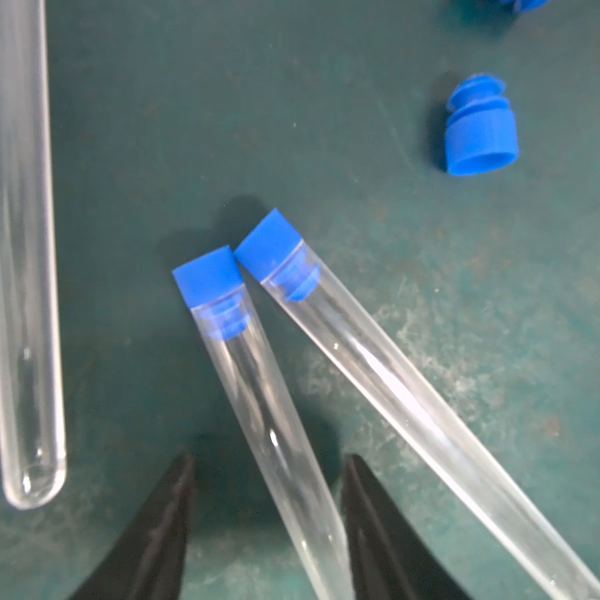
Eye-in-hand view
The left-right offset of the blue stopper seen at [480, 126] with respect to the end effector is 52 mm right.
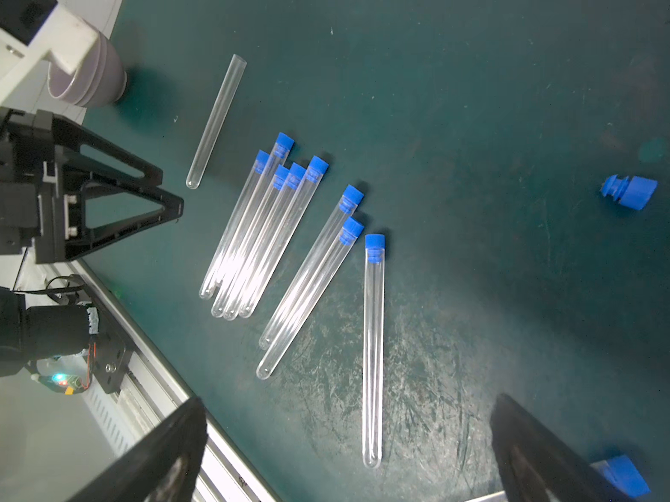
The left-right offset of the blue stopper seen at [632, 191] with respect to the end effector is 155 mm right.
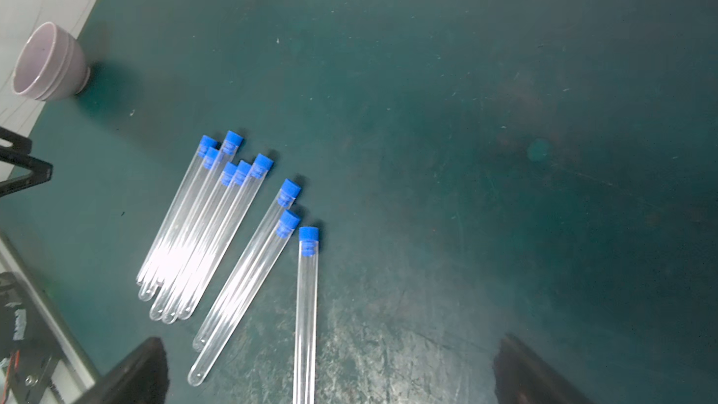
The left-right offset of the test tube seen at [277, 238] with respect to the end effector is 43 mm left.
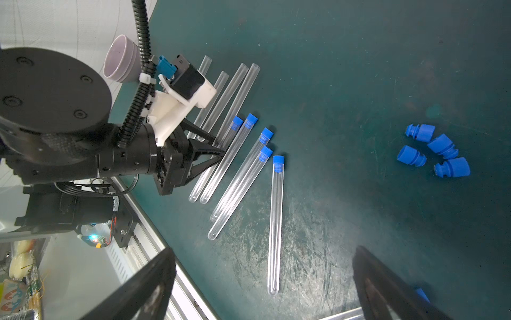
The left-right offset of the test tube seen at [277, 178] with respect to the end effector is 21 mm right.
